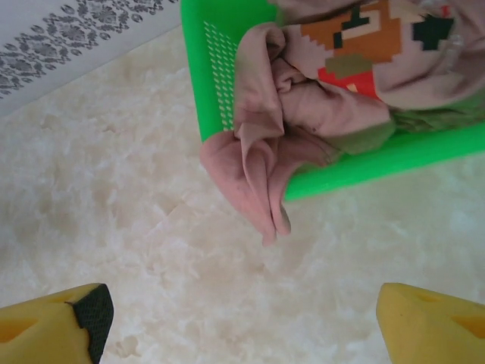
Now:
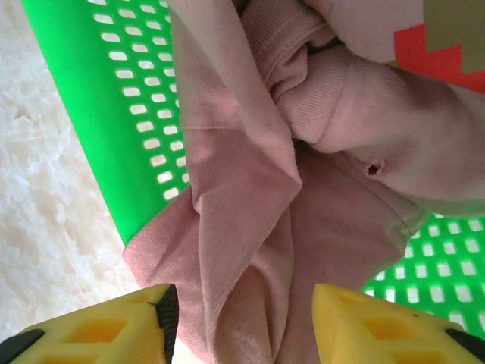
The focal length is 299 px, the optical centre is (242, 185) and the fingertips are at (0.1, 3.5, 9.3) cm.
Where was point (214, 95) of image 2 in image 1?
[251, 96]
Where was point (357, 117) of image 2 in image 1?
[307, 103]
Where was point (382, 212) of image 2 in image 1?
[318, 151]
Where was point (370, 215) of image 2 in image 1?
[313, 153]
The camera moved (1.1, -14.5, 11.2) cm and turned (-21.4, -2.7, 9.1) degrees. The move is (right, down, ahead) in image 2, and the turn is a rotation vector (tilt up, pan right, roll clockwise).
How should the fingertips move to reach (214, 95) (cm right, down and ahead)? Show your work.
Match in image 1: (251, 96)
Lens distortion: small
With the camera's turn undone = (251, 96) rotated by (21.4, 2.7, -9.1) degrees = (241, -50)
Disparity in y = -50 − 95 = -145 px
Pixels from centre = -50 − 185 = -235 px
Depth = (focal length × move down − pixels from centre × move ahead) / disparity = (299 × (-14.5) − (-235) × 11.2) / (-145) = (-4335.5 − (-2632)) / (-145) = -1703.5 / (-145) = 11.7 cm
Right of the camera = (x − centre x) × depth / focal length = (214 − 242) × 11.7 / 299 = -1.1 cm
Down from the camera = (y − centre y) × depth / focal length = (95 − 185) × 11.7 / 299 = -3.5 cm
From the fingertips = (right, down, depth) − fingertips = (-1.1, -3.5, 11.7) − (0.1, 3.5, 9.3) = (-1.2, -7.0, 2.4) cm
Between the fingers? no
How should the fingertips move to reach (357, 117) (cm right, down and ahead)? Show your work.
Match in image 1: (307, 103)
Lens distortion: small
With the camera's turn undone = (307, 103) rotated by (21.4, 2.7, -9.1) degrees = (310, -54)
Disparity in y = -54 − 117 = -171 px
Pixels from centre = -54 − 185 = -239 px
Depth = (focal length × move down − pixels from centre × move ahead) / disparity = (299 × (-14.5) − (-239) × 11.2) / (-171) = (-4335.5 − (-2676.8)) / (-171) = -1658.7 / (-171) = 9.7 cm
Right of the camera = (x − centre x) × depth / focal length = (357 − 242) × 9.7 / 299 = 3.7 cm
Down from the camera = (y − centre y) × depth / focal length = (117 − 185) × 9.7 / 299 = -2.2 cm
From the fingertips = (right, down, depth) − fingertips = (3.7, -2.2, 9.7) − (0.1, 3.5, 9.3) = (3.6, -5.7, 0.4) cm
Between the fingers? no
